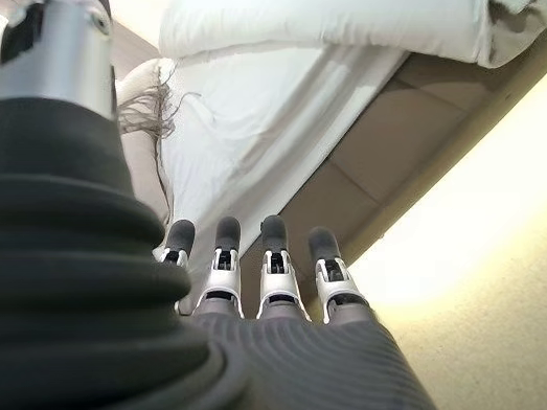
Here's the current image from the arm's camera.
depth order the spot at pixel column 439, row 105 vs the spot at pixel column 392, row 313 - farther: the spot at pixel column 392, row 313
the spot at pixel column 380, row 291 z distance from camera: 74.9 cm
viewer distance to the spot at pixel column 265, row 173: 69.4 cm
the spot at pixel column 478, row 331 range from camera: 63.5 cm
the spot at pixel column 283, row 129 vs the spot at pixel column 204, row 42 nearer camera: the spot at pixel column 283, row 129
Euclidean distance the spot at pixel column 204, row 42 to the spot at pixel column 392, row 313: 88.3 cm
